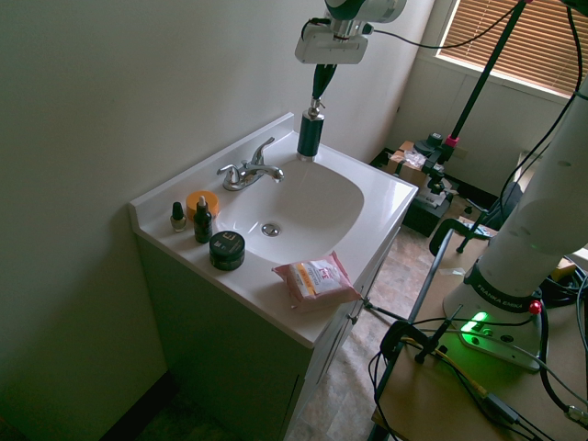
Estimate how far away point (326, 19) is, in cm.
82.4
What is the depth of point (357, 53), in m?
0.926
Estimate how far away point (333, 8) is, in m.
0.696
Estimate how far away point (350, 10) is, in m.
0.683
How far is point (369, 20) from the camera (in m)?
0.743
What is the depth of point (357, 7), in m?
0.681
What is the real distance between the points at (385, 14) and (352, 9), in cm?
9.5
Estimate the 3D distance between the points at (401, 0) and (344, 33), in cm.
14.2
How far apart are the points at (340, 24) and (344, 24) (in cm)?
0.8
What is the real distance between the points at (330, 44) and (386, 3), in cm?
17.6
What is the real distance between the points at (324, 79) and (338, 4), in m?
0.254
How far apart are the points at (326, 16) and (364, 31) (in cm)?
10.5
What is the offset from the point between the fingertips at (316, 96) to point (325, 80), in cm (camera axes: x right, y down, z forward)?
2.1, -2.8, -3.7
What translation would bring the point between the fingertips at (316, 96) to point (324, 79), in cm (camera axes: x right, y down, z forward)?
1.9, -2.8, -4.1
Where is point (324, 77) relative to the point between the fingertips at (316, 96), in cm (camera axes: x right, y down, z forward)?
1.8, -3.1, -4.6
